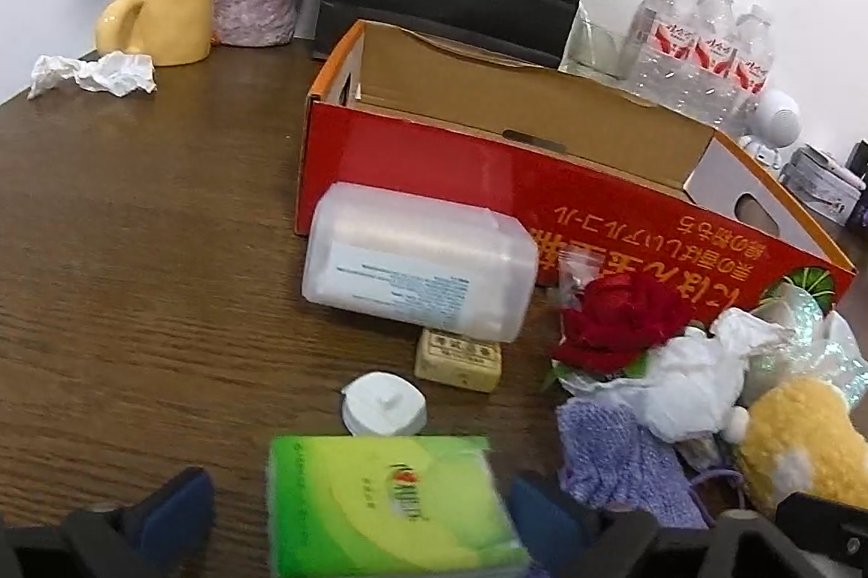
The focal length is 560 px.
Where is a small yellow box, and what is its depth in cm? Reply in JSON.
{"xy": [459, 358], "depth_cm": 21.1}
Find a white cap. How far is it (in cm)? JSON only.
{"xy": [383, 403], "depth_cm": 18.9}
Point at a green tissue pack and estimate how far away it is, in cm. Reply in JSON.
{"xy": [389, 522], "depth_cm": 14.2}
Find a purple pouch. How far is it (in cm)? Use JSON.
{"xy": [630, 462], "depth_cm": 16.6}
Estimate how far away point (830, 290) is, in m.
0.250
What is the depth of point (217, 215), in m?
0.277
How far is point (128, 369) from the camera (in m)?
0.193
